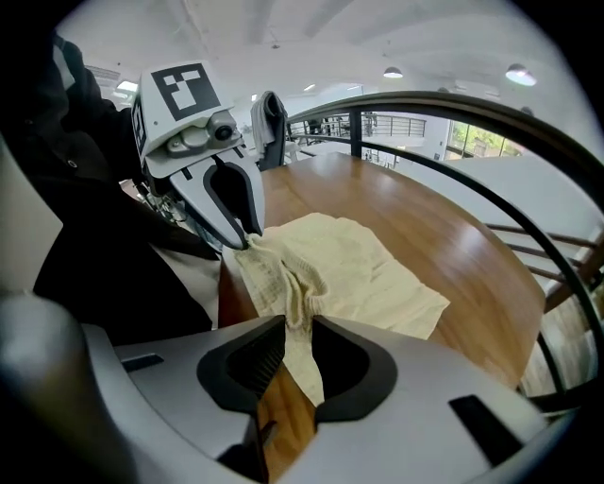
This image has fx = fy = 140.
Seen from the camera, which is farther off, point (366,190) or point (219,207)? Answer: Point (366,190)
How far from point (219,207) is point (234,288)? Answer: Around 6.0 in
What's the difference between how far point (308,135) is and how far point (230,333) is from the camera? Answer: Around 42.9 in
Is point (305,196) more remote from the camera than point (204,143)? Answer: Yes
How much distance lies between point (305,196) and point (366,190), point to point? Answer: Around 7.0 in
What is the distance between the camera and point (234,288)? Answer: Around 8.9 in
How far from point (308,135) is point (204,143)? Answer: Around 56.7 in
